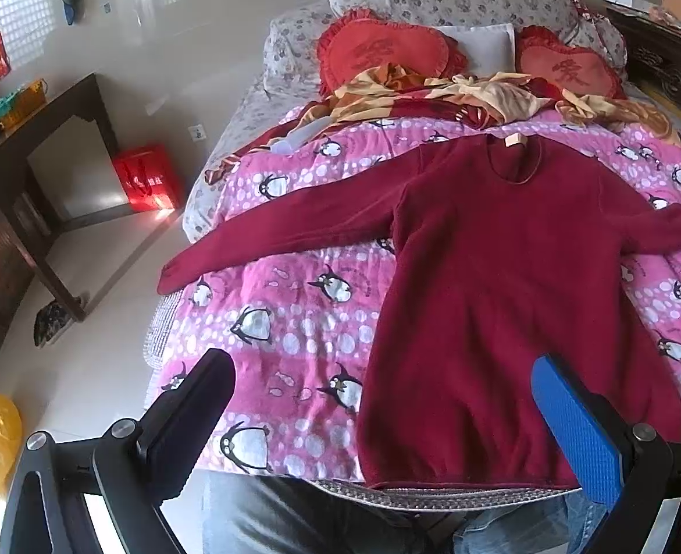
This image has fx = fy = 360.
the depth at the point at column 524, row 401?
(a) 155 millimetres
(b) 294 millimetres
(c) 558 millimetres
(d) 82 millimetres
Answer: b
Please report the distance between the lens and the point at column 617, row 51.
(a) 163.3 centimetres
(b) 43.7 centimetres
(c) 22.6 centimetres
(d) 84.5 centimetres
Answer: d
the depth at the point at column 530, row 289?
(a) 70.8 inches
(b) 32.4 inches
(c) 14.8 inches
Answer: c
